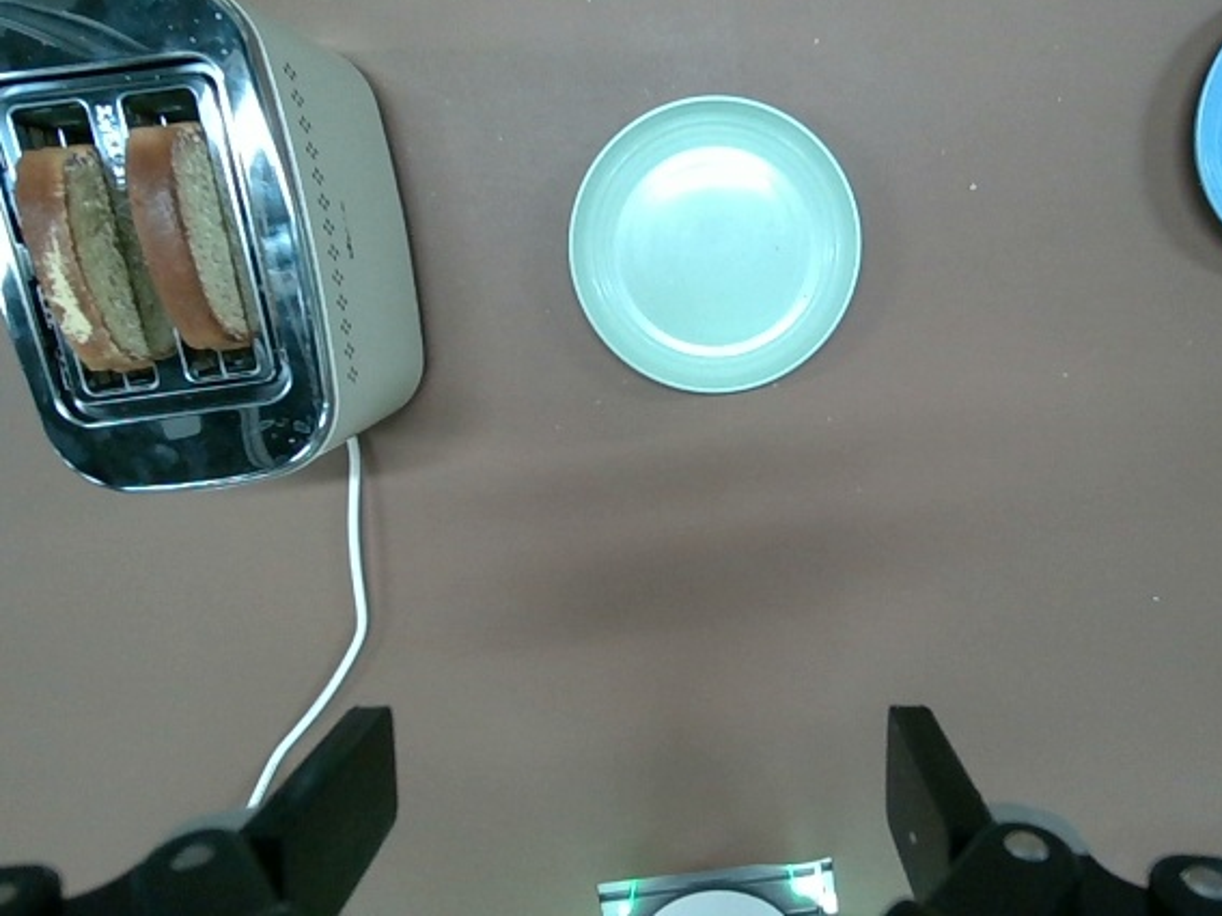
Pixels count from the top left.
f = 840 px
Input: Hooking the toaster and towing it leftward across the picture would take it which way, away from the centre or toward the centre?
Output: away from the centre
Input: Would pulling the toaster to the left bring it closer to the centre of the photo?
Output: no
